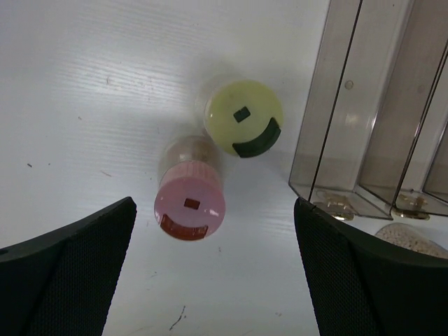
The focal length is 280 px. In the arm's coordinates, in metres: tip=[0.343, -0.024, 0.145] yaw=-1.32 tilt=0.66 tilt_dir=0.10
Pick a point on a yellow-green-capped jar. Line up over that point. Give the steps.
Yellow-green-capped jar: at (243, 117)
Going straight down, the gripper lands at: (210, 187)
Error right in the picture ≈ 0.021 m
Error up in the picture ≈ 0.044 m
Picture right, in the arm's axes = (cos(yaw), sin(yaw)) = (cos(-1.32), sin(-1.32)) = (0.248, -0.969)
Picture up, in the arm's axes = (-sin(yaw), cos(yaw)) = (0.969, 0.248)
Move = error right × picture right + error up × picture up = 0.021 × (0.248, -0.969) + 0.044 × (0.969, 0.248) = (0.048, -0.009) m
Target = tip + move = (0.343, -0.024) + (0.048, -0.009) = (0.391, -0.033) m
Distance to move = √(0.048² + (-0.009)²) = 0.049 m
Lined up before the move (within 0.02 m)? 0.049 ≥ 0.02, so no
